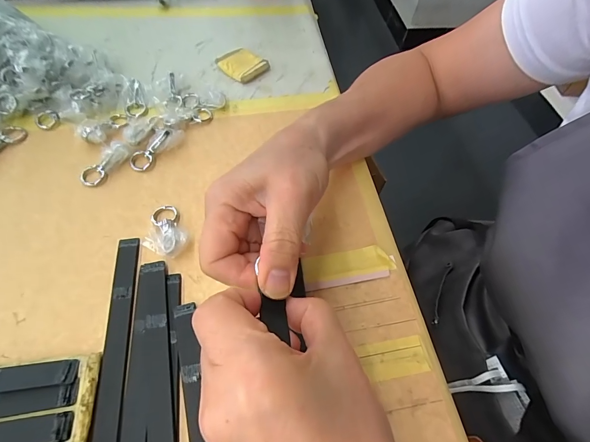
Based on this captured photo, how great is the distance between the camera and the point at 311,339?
16.3 centimetres

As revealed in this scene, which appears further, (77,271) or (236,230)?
(77,271)

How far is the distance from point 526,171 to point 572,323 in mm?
101

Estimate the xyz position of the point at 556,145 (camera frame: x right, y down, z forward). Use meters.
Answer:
(0.170, -0.049, 0.209)

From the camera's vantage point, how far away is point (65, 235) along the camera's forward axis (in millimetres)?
264

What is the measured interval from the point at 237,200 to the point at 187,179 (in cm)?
12.9

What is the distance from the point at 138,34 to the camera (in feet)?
1.41

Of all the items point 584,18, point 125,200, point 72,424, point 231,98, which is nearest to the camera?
point 72,424

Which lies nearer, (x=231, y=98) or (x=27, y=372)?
(x=27, y=372)

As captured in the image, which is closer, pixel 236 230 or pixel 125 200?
pixel 236 230

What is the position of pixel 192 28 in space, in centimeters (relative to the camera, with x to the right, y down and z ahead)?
(-13.7, -25.8, 42.9)

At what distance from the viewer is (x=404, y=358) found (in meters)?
0.22

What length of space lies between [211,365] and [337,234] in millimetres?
167

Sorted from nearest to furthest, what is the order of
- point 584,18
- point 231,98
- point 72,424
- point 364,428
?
point 364,428, point 72,424, point 584,18, point 231,98

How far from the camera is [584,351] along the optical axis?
18.4 cm

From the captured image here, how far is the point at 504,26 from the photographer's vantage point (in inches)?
10.44

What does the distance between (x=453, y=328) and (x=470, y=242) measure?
0.465 feet

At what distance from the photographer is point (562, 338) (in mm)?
194

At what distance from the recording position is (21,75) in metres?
0.31

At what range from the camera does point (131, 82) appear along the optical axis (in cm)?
35.0

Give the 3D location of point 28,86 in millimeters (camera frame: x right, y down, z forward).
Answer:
(-261, -132, 314)

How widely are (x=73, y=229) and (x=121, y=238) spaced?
0.04 metres

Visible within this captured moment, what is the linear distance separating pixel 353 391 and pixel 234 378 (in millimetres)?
53
